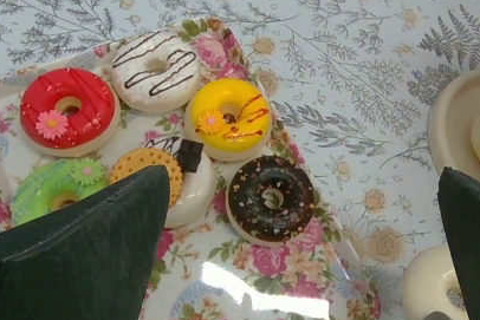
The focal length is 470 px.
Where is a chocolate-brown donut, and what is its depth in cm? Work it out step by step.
Pixel: (264, 224)
Endpoints: (239, 169), (301, 231)
Apparent size = sqrt((301 - 239)^2 + (231 - 169)^2) = 88 px
Actual size ≈ 6.5 cm
Distance from the camera = focal length * actual size / apparent size = 470 * 6.5 / 88 = 34.7 cm
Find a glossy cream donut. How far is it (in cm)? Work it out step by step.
Pixel: (156, 66)
Endpoints: (113, 87), (198, 59)
Apparent size = sqrt((198 - 113)^2 + (87 - 59)^2) = 89 px
Actual size ≈ 6.8 cm
Distance from the camera = focal length * actual size / apparent size = 470 * 6.8 / 89 = 35.9 cm
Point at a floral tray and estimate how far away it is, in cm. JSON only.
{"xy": [242, 314], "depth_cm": 33.4}
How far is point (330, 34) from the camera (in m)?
0.459
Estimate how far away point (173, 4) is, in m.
0.428
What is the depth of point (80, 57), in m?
0.374
